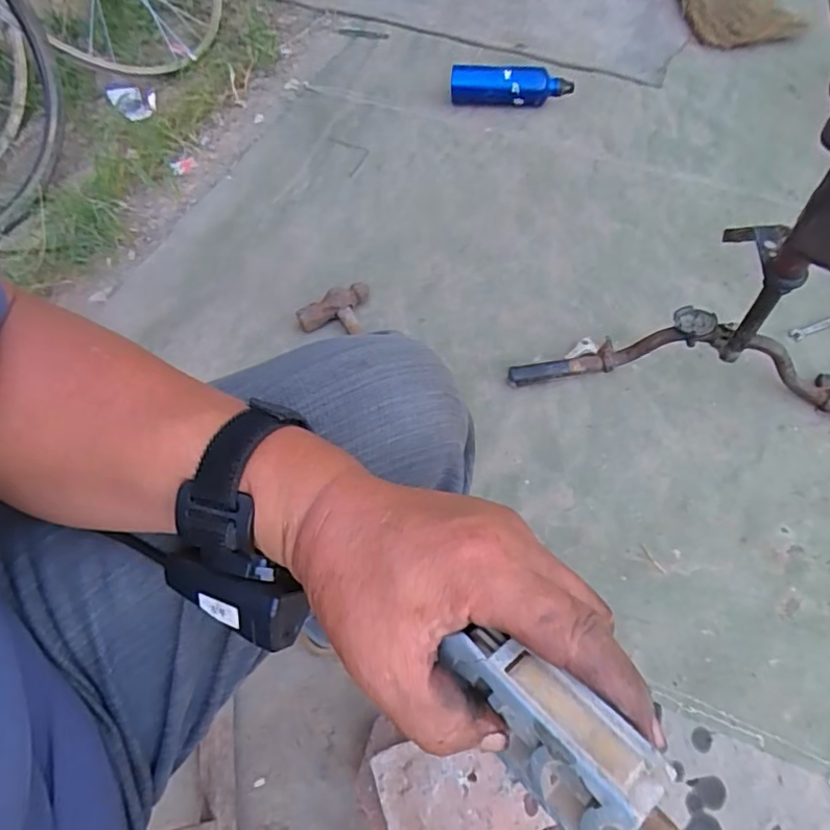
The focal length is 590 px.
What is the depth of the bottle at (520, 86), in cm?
112.1
